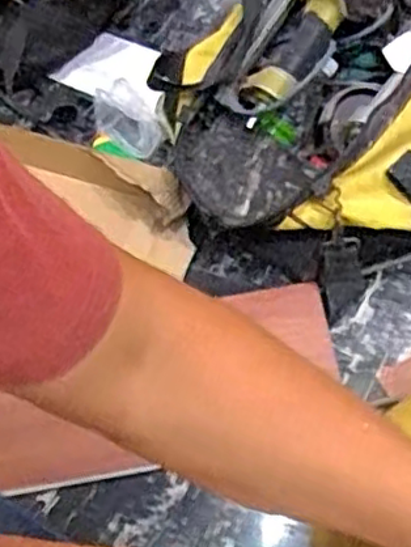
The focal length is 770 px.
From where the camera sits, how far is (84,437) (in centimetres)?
87.7

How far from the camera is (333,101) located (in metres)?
0.93

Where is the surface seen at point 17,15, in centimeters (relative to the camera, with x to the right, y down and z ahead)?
(-26.1, -36.1, 106.7)

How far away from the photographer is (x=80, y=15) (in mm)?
1117

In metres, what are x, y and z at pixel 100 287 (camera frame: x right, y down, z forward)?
(-0.049, 0.006, 0.361)

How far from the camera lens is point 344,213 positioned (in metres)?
0.85

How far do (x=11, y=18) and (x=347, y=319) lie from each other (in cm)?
62.6

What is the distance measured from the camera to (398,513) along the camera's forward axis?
40.9cm

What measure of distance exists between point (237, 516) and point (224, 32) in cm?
59.9

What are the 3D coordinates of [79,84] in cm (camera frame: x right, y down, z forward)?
(-18.9, -28.5, 115.2)

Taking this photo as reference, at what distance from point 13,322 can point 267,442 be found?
5.89 inches

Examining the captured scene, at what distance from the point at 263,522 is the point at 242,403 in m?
0.43

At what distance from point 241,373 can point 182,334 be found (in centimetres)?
3.7

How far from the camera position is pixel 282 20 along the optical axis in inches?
37.82

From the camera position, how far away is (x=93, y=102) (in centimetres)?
110.4

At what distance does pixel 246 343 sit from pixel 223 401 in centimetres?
3.2

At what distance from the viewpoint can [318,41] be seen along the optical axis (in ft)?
2.95

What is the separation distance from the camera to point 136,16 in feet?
4.08
